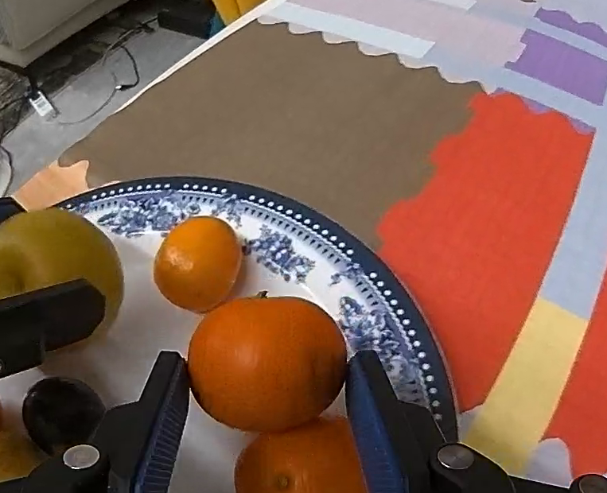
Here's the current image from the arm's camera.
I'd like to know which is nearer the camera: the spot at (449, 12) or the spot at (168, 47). the spot at (449, 12)
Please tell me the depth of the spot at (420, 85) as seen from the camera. approximately 265 millimetres
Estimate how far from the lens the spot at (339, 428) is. approximately 125 millimetres
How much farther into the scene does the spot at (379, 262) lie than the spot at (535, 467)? approximately 36 millimetres
